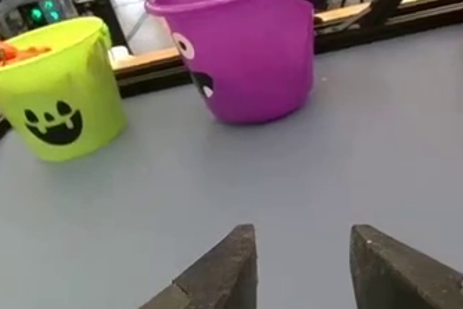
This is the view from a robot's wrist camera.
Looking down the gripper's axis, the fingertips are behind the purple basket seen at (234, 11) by 29cm.
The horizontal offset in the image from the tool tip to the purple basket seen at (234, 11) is 3cm left.
